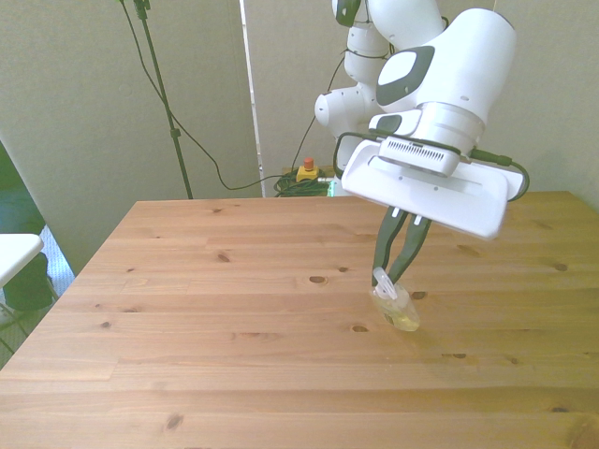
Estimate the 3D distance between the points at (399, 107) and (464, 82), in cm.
10.1
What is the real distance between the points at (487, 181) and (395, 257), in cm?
13.1
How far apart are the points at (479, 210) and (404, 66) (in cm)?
20.7
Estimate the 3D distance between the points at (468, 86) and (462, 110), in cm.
2.9
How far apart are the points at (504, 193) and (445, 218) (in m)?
0.065
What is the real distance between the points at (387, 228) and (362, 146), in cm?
11.3
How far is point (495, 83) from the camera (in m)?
0.412
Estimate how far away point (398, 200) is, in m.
0.447
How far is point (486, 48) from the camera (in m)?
0.404
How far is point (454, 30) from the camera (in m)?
0.432
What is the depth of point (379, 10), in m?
0.613
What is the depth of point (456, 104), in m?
0.408
